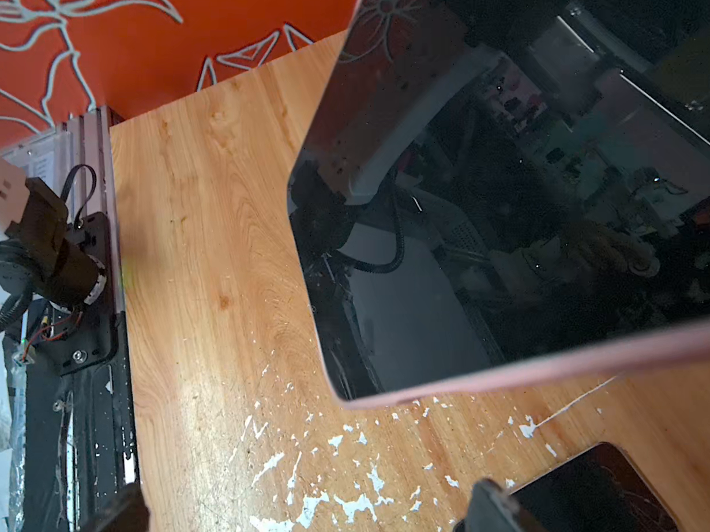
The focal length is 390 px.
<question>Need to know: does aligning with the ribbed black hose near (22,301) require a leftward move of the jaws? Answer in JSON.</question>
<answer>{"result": true}</answer>
